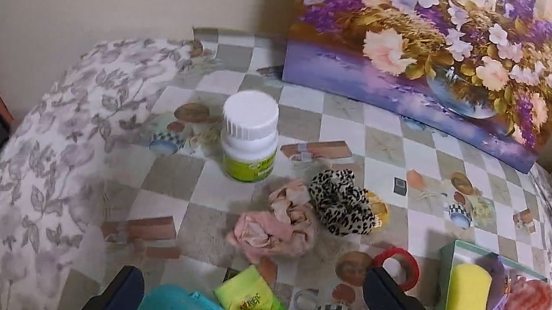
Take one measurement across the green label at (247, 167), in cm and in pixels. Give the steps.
Real span ≈ 5.0 cm
Opposite edges: (225, 168), (272, 167)
Span in the image = sqrt((272 - 225)^2 + (168 - 167)^2) = 47 px
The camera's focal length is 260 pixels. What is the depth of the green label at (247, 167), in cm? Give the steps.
Distance from the camera = focal length * real span / span in the image = 260 * 5.0 / 47 = 27.7 cm
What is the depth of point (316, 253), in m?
0.267
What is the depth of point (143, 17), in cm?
43.3
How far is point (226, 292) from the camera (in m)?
0.225
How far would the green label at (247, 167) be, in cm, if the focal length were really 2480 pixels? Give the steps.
Distance from the camera = focal length * real span / span in the image = 2480 * 5.0 / 47 = 263.8 cm
